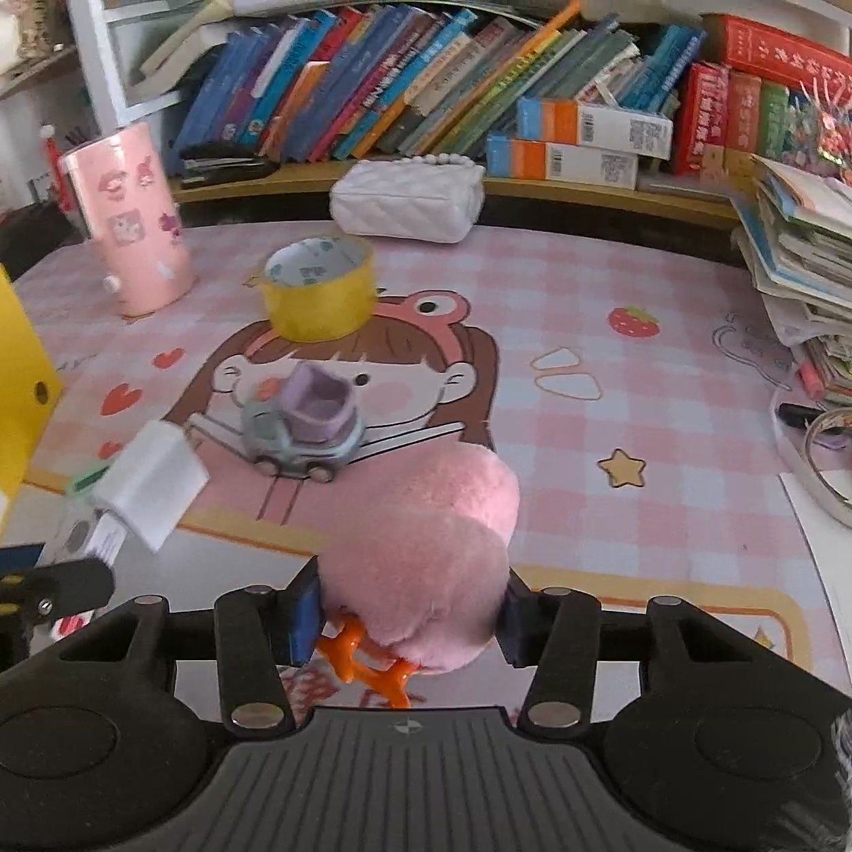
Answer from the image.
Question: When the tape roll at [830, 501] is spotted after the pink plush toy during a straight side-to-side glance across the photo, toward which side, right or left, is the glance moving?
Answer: Right.

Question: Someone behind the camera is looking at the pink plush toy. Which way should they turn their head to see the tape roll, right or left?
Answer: Right.

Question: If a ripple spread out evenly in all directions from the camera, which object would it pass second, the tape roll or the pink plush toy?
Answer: The tape roll.

